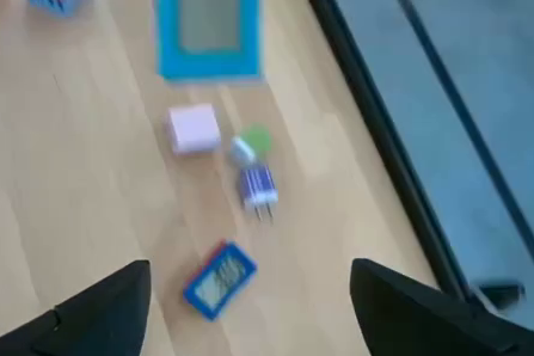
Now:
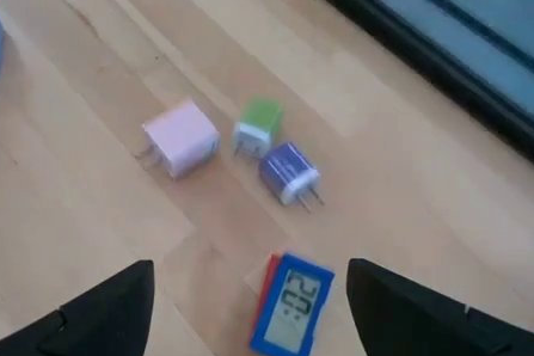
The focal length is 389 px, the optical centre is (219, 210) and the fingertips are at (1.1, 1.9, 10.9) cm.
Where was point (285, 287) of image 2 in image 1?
[221, 264]
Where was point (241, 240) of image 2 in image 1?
[203, 220]
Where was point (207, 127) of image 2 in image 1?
[214, 130]
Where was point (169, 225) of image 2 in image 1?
[157, 189]
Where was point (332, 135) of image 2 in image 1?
[299, 172]
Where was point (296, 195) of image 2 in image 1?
[256, 205]
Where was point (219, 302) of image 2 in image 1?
[172, 258]
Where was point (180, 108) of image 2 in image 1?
[202, 108]
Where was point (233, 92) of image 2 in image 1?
[245, 114]
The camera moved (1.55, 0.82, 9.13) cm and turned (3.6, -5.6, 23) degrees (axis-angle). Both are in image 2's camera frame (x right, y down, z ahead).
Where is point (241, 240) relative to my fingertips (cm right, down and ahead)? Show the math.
Same point in image 1: (203, 220)
Lens distortion: small
Corrected for the turn = (203, 220) rotated by (-3.6, 5.6, -23) degrees = (250, 242)
Shift in x = 250 − 241 = 9 px, too small to triangulate
Depth ≈ 28.3 cm
Right of the camera = (x − centre x) × depth ÷ focal length = (241 − 219) × 28.3 ÷ 389 = 1.6 cm
Down from the camera = (y − centre y) × depth ÷ focal length = (240 − 210) × 28.3 ÷ 389 = 2.2 cm
From the fingertips = (right, down, depth) − fingertips = (1.6, 2.2, 28.3) − (1.1, 1.9, 10.9) = (0.5, 0.3, 17.4) cm
Is that point where the fingertips would close? no
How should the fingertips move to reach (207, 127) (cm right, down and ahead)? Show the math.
Same point in image 1: (214, 130)
Lens distortion: small
Corrected for the turn = (214, 130) rotated by (-3.6, 5.6, -23) degrees = (225, 155)
Shift in y = 155 − 127 = 28 px
Pixels from centre = 155 − 210 = -55 px
Depth = (focal length × move down − pixels from centre × move ahead) ÷ shift = (389 × 0.82 − (-55) × 9.13) ÷ 28 = (318.98 − (-502.15)) ÷ 28 = 821.13 ÷ 28 = 29.3 cm
Right of the camera = (x − centre x) × depth ÷ focal length = (207 − 219) × 29.3 ÷ 389 = -0.9 cm
Down from the camera = (y − centre y) × depth ÷ focal length = (127 − 210) × 29.3 ÷ 389 = -6.3 cm
From the fingertips = (right, down, depth) − fingertips = (-0.9, -6.3, 29.3) − (1.1, 1.9, 10.9) = (-2.0, -8.2, 18.4) cm
Is that point where the fingertips would close? no
